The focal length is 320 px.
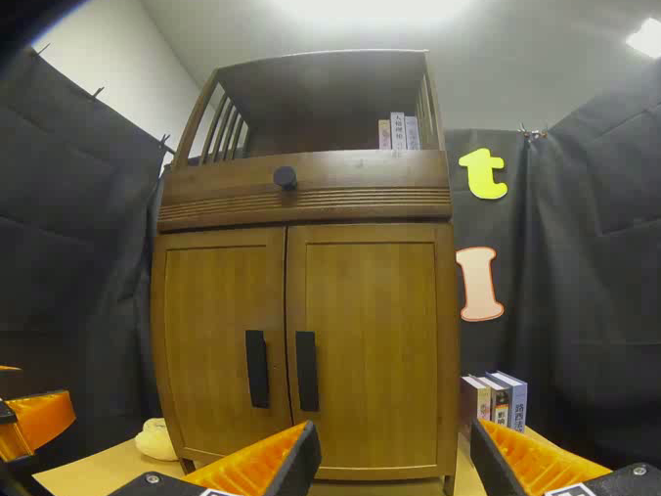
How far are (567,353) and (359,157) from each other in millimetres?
826

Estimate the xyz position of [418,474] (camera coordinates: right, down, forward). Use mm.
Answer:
(137, 462, 410)

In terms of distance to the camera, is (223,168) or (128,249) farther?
(128,249)

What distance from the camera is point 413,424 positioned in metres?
0.433

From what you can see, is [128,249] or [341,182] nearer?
[341,182]

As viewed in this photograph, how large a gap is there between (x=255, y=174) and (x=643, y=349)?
95.7 centimetres

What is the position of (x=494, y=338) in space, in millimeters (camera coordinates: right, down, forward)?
(636, 401, 1060)

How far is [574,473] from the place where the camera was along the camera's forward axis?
0.054 meters

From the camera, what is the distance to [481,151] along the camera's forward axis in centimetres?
121.9

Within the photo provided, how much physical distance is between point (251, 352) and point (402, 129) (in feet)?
2.368

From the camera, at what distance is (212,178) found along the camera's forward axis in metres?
0.592

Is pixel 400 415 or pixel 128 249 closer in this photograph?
pixel 400 415

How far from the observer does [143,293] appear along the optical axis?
1.250 m

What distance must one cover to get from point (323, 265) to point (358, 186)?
16.9 cm

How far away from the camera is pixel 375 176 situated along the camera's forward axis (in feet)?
1.790

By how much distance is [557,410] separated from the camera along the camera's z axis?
0.634 meters

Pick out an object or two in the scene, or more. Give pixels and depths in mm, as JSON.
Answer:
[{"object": "cabinet", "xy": [308, 335], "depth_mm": 471}]

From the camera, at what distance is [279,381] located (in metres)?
0.483
